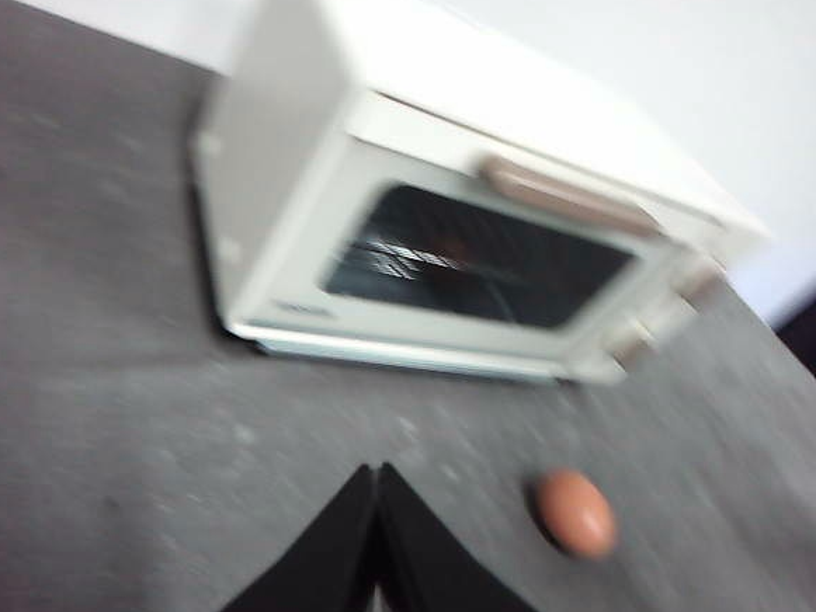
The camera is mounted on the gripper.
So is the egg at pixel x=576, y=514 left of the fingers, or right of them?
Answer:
right
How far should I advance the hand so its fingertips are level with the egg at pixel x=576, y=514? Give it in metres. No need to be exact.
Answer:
0.25 m
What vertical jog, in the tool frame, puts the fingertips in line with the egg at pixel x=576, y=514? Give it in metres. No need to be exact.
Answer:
0.19 m down
